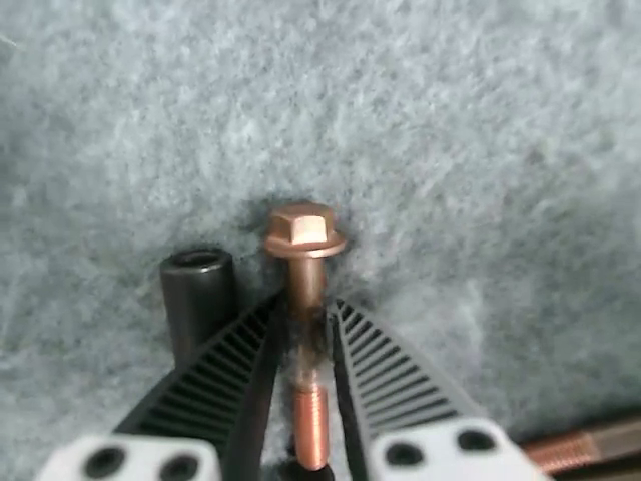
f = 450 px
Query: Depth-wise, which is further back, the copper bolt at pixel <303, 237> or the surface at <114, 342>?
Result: surface at <114, 342>
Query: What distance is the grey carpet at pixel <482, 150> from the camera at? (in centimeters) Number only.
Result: 10.5
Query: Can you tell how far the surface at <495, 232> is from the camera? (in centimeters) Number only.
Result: 11.0
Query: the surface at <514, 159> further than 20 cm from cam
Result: no
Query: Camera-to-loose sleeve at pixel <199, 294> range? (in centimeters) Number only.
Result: 10.4
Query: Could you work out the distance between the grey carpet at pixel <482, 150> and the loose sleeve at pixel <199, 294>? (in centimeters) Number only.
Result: 7.3
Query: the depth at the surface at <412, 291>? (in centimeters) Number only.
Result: 11.6
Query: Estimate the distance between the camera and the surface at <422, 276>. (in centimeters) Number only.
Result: 11.5
